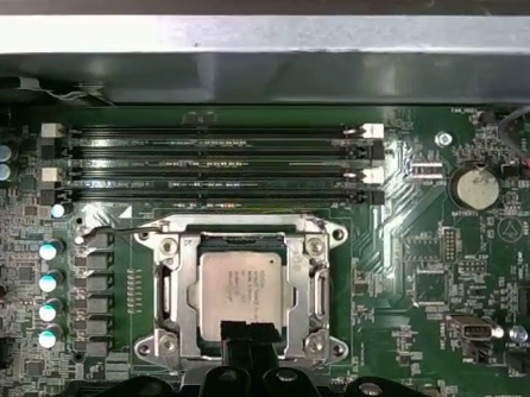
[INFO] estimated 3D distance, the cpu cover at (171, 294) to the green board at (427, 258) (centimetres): 12.5
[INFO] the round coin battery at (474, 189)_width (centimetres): 2.3
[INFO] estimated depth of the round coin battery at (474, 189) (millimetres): 223
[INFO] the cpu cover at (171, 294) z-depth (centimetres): 22.2
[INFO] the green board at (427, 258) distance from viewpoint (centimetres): 22.8
